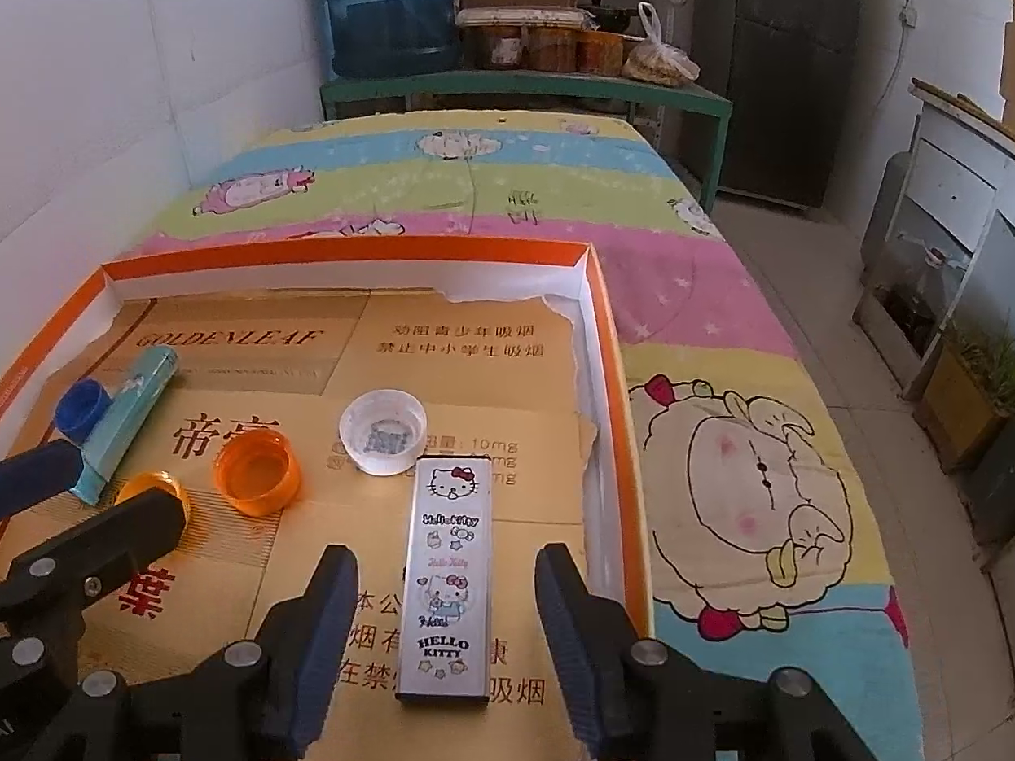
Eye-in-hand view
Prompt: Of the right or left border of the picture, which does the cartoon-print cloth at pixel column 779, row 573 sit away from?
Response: left

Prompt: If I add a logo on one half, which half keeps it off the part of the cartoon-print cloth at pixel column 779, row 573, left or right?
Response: left

